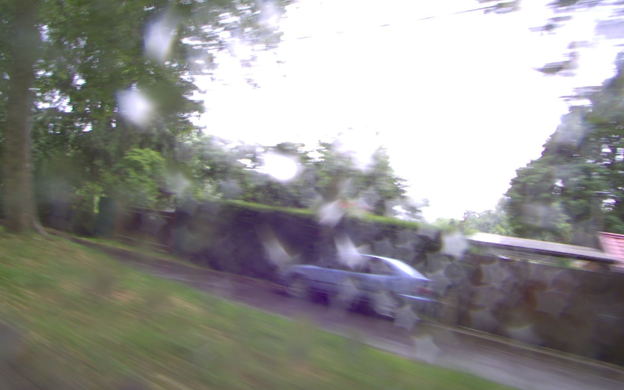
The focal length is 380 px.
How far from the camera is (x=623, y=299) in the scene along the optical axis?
779cm

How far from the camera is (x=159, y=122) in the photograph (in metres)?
24.3

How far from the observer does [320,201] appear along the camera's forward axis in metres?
14.4

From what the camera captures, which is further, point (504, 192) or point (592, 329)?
point (504, 192)

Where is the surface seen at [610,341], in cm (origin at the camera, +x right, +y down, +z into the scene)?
(636, 301, 779)

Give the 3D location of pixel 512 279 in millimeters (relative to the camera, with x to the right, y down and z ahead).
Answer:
(4872, 1968, 8967)

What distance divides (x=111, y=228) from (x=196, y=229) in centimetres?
589

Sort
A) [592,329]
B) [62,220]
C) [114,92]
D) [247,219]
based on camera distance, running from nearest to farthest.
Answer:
[592,329] < [114,92] < [247,219] < [62,220]

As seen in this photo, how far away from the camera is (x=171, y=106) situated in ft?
38.8

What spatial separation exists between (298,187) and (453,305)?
7480 mm

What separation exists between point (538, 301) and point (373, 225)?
4.48 metres

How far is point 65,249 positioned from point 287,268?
5.12 meters

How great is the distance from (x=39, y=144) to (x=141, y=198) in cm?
570

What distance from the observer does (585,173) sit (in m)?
24.2

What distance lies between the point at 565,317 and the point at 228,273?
394 inches

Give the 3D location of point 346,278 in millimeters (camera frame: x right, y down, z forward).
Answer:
(857, 1982, 9082)

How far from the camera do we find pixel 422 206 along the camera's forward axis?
1512 cm

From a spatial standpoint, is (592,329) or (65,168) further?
(65,168)

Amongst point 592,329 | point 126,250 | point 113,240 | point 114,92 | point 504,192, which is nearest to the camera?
point 592,329

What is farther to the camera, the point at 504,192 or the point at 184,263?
the point at 504,192

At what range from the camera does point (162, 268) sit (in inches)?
450

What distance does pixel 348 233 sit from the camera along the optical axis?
11088 millimetres

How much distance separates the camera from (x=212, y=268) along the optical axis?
539 inches
